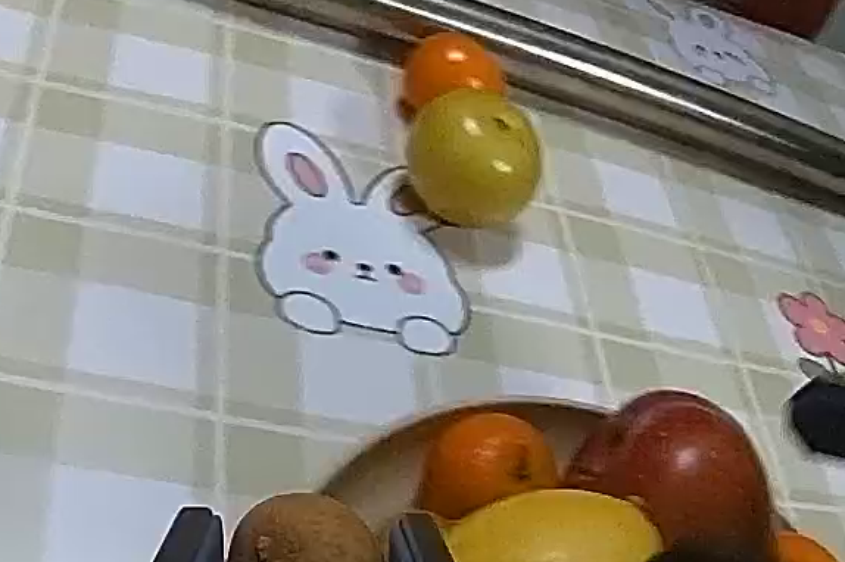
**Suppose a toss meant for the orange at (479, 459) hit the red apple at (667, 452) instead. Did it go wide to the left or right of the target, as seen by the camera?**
right

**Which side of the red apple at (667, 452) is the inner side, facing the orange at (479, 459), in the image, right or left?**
left

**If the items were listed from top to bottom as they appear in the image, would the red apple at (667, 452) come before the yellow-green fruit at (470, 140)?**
no

